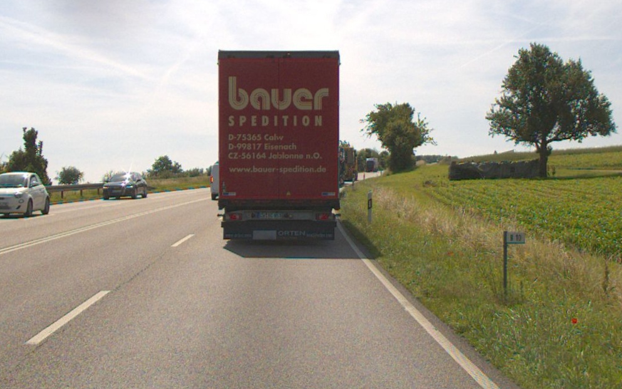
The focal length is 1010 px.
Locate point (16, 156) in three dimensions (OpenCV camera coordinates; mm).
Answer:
(-16199, -1977, 55159)

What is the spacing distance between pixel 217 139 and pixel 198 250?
2238mm

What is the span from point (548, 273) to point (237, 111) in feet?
26.1

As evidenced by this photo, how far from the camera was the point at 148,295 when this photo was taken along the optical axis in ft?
41.2

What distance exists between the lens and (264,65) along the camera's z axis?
20769mm

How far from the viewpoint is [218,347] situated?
29.1 ft

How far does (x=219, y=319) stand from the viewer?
10.6 m

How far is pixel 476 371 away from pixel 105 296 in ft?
19.2

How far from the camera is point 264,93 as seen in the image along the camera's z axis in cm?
2077

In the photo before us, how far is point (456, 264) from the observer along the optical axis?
53.7 feet

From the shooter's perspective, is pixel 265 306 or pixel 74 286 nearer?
pixel 265 306

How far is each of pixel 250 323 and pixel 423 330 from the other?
5.71 feet

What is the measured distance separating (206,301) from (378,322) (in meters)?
2.43

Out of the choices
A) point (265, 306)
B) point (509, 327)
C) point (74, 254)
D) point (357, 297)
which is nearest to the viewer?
point (509, 327)

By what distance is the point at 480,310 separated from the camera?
426 inches

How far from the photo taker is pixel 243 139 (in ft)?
68.2

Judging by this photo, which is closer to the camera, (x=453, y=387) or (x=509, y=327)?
(x=453, y=387)

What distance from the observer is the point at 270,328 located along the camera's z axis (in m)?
10.1

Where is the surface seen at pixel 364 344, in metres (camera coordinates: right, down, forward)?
(0.49, 1.31, 9.30)

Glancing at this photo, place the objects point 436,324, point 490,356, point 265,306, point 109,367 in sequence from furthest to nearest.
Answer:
point 265,306
point 436,324
point 490,356
point 109,367

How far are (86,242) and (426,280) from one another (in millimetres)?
10310

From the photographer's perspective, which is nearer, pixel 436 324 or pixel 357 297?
pixel 436 324

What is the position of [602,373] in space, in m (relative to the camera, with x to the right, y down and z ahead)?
(2.12, 1.24, 7.46)
